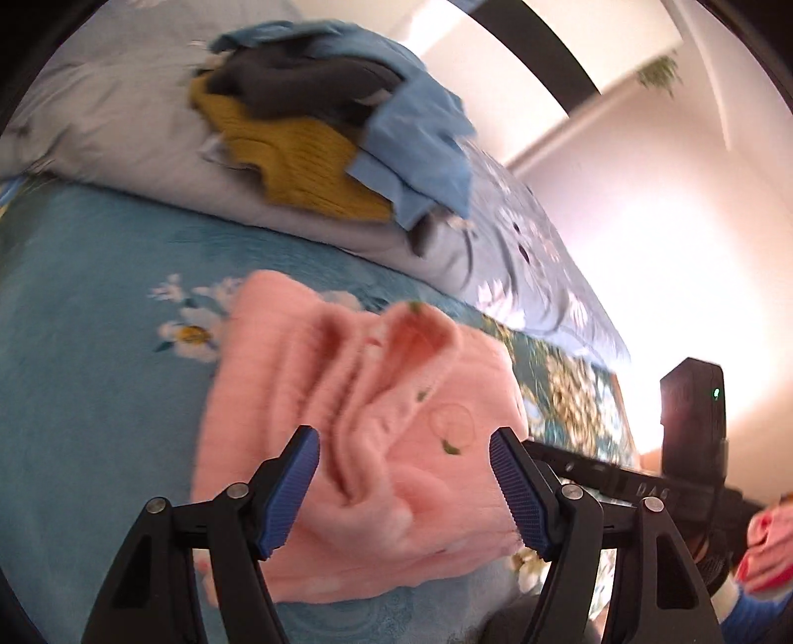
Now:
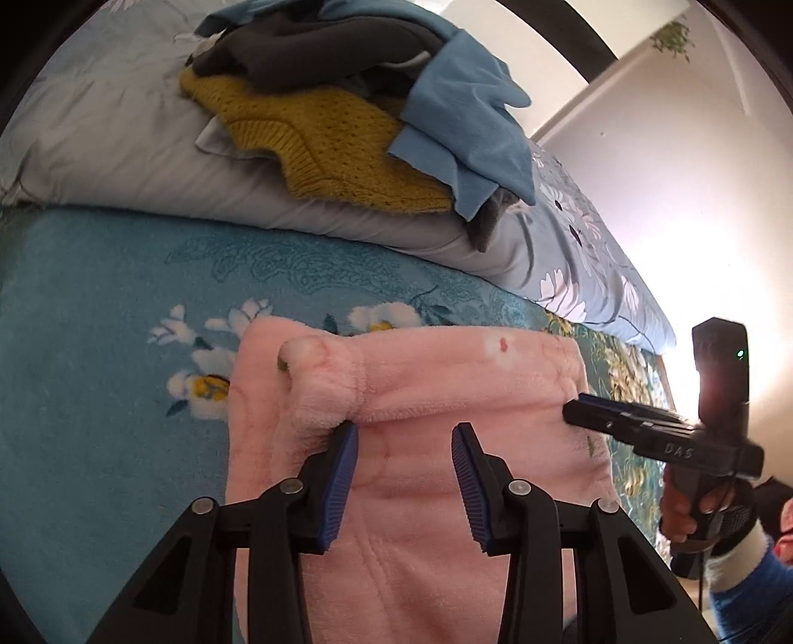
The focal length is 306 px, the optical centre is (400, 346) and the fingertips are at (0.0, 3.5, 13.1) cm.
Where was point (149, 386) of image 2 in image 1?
[143, 328]
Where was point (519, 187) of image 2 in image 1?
[455, 204]
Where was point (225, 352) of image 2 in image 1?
[206, 312]
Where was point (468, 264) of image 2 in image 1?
[408, 267]
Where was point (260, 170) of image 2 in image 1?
[247, 179]
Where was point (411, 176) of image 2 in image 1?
[362, 192]
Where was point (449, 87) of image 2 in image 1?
[399, 121]
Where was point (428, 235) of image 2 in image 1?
[373, 240]
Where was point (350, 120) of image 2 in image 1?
[318, 145]
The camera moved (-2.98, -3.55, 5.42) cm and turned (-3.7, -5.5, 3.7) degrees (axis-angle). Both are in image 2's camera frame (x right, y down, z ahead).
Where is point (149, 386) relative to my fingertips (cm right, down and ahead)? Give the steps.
Same point in image 1: (143, 328)
Lens distortion: too large to triangulate
Estimated depth ≈ 13.4 cm
Right of the camera ≈ -14.8 cm
Down from the camera ≈ 2.3 cm
Offset = (right, down, depth) − fingertips = (-14.8, 2.3, 13.4) − (0.0, 3.5, 13.1) = (-14.8, -1.2, 0.3) cm
Would the fingertips close on that exact spot? no
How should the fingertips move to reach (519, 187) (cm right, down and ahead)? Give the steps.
Same point in image 1: (455, 204)
Lens distortion: too large to triangulate
Estimated depth ≈ 20.8 cm
Right of the camera ≈ 9.6 cm
Down from the camera ≈ -12.8 cm
Offset = (right, down, depth) − fingertips = (9.6, -12.8, 20.8) − (0.0, 3.5, 13.1) = (9.6, -16.3, 7.7) cm
Would the fingertips close on that exact spot? no
